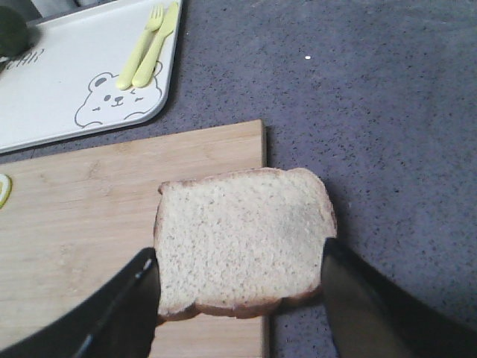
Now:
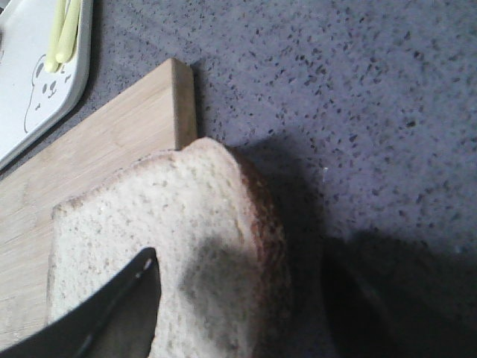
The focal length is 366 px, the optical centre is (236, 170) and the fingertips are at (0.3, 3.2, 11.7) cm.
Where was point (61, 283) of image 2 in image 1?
[170, 230]
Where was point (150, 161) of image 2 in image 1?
[261, 171]
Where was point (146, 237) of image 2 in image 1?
[255, 210]
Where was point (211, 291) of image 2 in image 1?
[303, 240]
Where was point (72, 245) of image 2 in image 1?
[183, 208]
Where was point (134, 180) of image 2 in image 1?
[246, 179]
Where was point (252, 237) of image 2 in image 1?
[331, 218]
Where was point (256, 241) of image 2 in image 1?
[333, 220]
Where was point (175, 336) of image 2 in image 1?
[277, 260]
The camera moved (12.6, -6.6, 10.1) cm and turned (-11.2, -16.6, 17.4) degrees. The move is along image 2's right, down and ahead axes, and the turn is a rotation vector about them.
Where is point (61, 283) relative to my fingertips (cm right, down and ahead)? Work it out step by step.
Match in image 1: (170, 230)
Lens distortion: small
Without the rotation = (170, 230) rotated by (11.2, 16.6, -17.4) degrees = (286, 159)
Parallax in x = 286 - 61 = 225 px
Pixels from centre = 286 - 236 = 50 px
Depth = (focal length × move right - pixels from centre × move ahead) / parallax = (366 × 12.6 - 50 × 10.1) / 225 = (4611.6 - 505) / 225 = 4106.6 / 225 = 18.3 cm
Right of the camera = (x - centre x) × depth / focal length = (61 - 236) × 18.3 / 366 = -8.8 cm
Down from the camera = (y - centre y) × depth / focal length = (283 - 170) × 18.3 / 366 = 5.7 cm
Offset = (right, down, depth) - fingertips = (-8.8, 5.7, 18.3) - (0.3, 3.2, 11.7) = (-9.1, 2.5, 6.6) cm
Would the fingertips close on that exact spot? no
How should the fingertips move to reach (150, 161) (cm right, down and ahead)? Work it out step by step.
Match in image 1: (261, 171)
Lens distortion: small
Without the rotation = (261, 171) rotated by (11.2, 16.6, -17.4) degrees = (361, 72)
Parallax in x = 361 - 150 = 211 px
Pixels from centre = 361 - 236 = 125 px
Depth = (focal length × move right - pixels from centre × move ahead) / parallax = (366 × 12.6 - 125 × 10.1) / 211 = (4611.6 - 1262.5) / 211 = 3349.1 / 211 = 15.9 cm
Right of the camera = (x - centre x) × depth / focal length = (150 - 236) × 15.9 / 366 = -3.7 cm
Down from the camera = (y - centre y) × depth / focal length = (161 - 170) × 15.9 / 366 = -0.4 cm
Offset = (right, down, depth) - fingertips = (-3.7, -0.4, 15.9) - (0.3, 3.2, 11.7) = (-4.0, -3.6, 4.2) cm
Would the fingertips close on that exact spot? no
